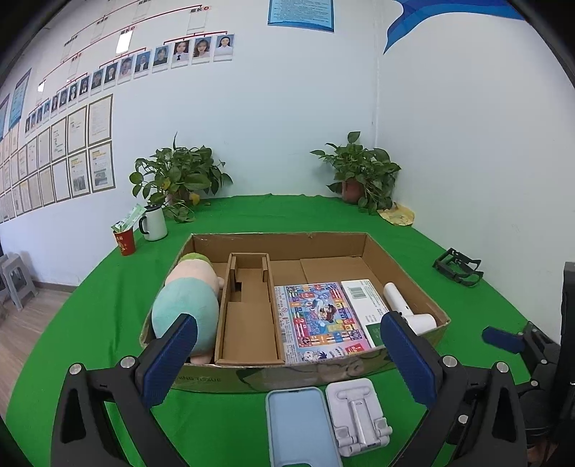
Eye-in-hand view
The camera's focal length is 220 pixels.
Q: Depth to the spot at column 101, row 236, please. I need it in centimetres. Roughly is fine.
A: 103 cm
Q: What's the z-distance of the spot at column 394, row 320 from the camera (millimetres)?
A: 90 mm
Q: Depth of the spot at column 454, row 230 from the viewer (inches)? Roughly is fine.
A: 23 in
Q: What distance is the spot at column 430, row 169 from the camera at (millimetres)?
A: 657 mm
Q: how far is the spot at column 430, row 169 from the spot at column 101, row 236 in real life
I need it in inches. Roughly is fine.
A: 70 in
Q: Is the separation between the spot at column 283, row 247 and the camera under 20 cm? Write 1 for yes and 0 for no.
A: 0
